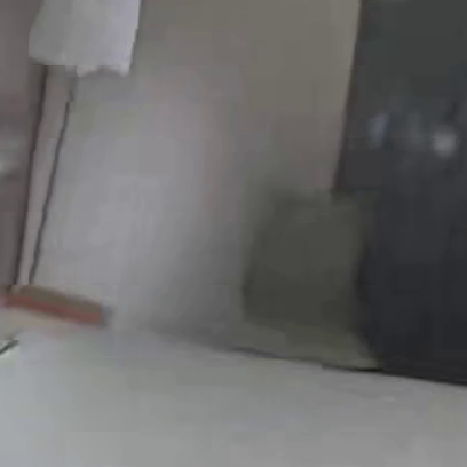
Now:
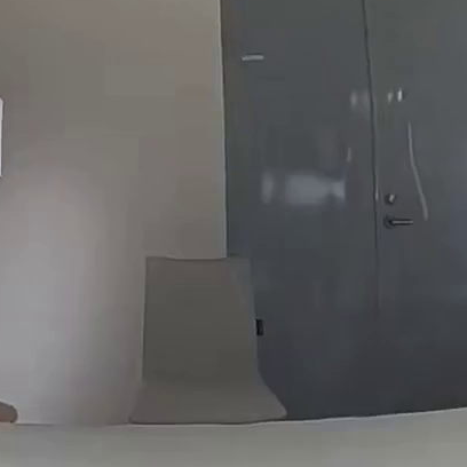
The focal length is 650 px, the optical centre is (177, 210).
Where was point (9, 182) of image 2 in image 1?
[131, 80]
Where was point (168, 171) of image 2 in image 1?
[289, 95]
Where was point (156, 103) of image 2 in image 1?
[287, 25]
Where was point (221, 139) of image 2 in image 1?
[347, 72]
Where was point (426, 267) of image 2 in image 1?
out of view
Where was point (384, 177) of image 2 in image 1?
out of view
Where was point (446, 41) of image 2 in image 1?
out of view
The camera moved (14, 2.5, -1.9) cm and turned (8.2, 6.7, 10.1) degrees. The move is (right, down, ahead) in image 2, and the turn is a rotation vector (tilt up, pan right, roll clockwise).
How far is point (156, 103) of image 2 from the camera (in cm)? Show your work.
Same point in image 1: (287, 25)
Lens distortion: too large to triangulate
Depth by eye ≈ 299.2 cm
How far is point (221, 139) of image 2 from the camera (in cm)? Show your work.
Same point in image 1: (347, 72)
Lens distortion: too large to triangulate
Depth by eye ≈ 299.3 cm
